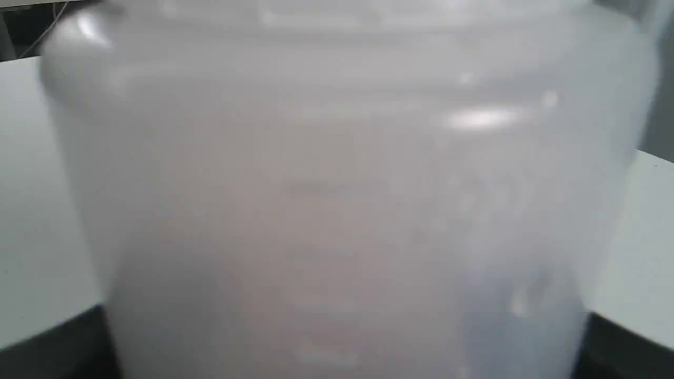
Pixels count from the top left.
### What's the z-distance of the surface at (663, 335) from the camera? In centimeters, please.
20.6

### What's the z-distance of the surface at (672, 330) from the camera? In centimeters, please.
20.9

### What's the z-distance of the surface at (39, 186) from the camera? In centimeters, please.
29.4

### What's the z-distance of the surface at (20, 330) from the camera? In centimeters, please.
19.5

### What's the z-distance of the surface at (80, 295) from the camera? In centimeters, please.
21.4

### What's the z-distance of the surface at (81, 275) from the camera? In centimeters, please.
22.6

